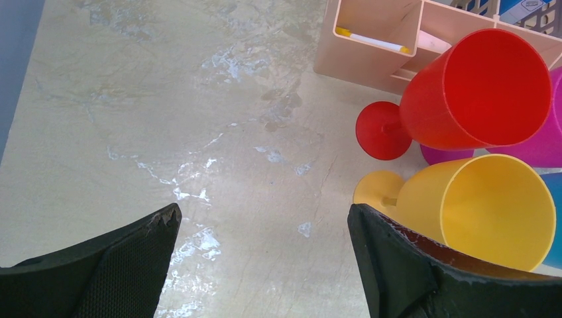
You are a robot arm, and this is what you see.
How far forward of the tool tip is the yellow cup, along the tool axis? Answer: 6 centimeters
Is the target, the yellow cup, left or right of where the fingers are? Answer: right
